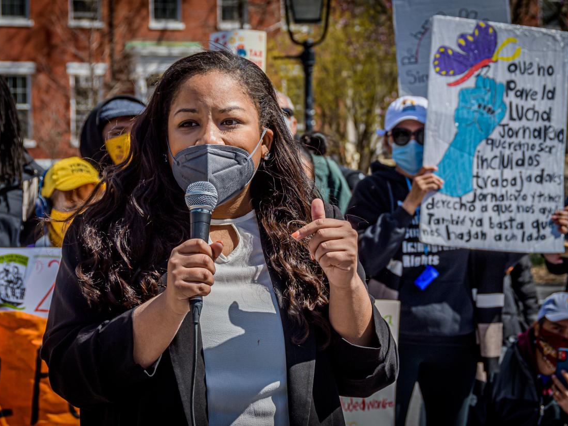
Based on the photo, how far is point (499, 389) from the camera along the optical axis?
170 inches

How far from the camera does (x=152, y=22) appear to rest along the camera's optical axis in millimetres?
26609

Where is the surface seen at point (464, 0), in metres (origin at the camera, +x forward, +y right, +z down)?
(4.90, 1.30, -1.53)

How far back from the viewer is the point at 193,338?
166 centimetres

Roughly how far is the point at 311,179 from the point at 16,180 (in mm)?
2175

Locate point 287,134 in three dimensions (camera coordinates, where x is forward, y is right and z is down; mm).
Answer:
(2153, 11, -250)

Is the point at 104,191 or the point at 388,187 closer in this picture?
the point at 104,191

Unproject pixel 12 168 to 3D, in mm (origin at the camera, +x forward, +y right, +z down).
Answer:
(3745, -1513, -248)

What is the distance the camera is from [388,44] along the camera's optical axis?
16849 millimetres

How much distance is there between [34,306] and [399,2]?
133 inches

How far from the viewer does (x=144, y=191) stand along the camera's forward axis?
1.97m

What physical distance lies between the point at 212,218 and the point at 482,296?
88.4 inches

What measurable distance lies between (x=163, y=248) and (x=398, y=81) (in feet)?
10.9

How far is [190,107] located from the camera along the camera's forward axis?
184 centimetres

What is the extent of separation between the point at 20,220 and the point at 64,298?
207 cm

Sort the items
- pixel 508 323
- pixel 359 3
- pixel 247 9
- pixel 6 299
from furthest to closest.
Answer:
pixel 247 9 > pixel 359 3 > pixel 508 323 > pixel 6 299

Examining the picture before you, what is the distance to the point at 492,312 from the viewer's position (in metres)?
3.72

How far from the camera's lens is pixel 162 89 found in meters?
2.00

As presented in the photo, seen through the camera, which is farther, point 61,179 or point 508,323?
point 508,323

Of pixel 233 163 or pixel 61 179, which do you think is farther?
pixel 61 179

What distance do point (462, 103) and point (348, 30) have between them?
1403 centimetres

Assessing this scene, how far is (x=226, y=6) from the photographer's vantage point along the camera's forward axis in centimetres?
2677

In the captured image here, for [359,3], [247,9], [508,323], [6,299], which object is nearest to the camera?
[6,299]
